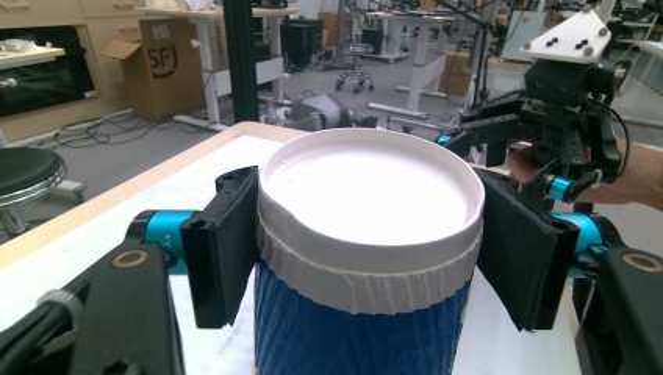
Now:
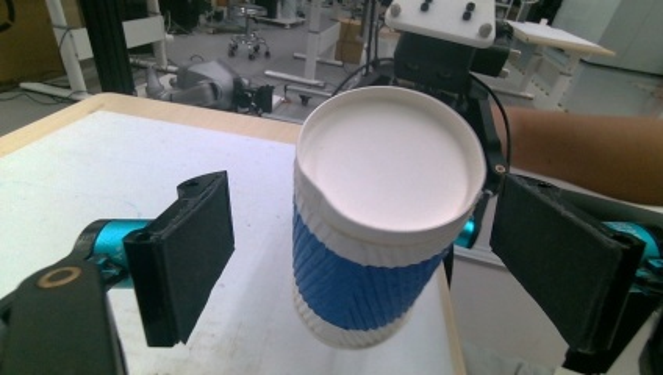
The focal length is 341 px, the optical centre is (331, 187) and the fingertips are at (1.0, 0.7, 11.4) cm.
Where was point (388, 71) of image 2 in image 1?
[520, 94]
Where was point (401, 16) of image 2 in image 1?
[531, 48]
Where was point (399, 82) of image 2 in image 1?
[532, 102]
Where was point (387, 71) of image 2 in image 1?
[517, 95]
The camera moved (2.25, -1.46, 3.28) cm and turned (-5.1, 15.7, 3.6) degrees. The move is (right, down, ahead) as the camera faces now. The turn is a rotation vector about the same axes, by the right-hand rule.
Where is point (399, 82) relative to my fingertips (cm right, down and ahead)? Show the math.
Same point in image 1: (532, 102)
Lens distortion: small, but there's too little parallax to triangulate reliably
Depth ≈ 20.7 cm
Right of the camera = (x − centre x) × depth / focal length = (399 − 331) × 20.7 / 341 = 4.1 cm
Down from the camera = (y − centre y) × depth / focal length = (82 − 187) × 20.7 / 341 = -6.4 cm
From the fingertips = (right, down, depth) − fingertips = (4.1, -6.4, 20.7) − (1.0, 0.7, 11.4) = (3.1, -7.1, 9.3) cm
Between the fingers? no
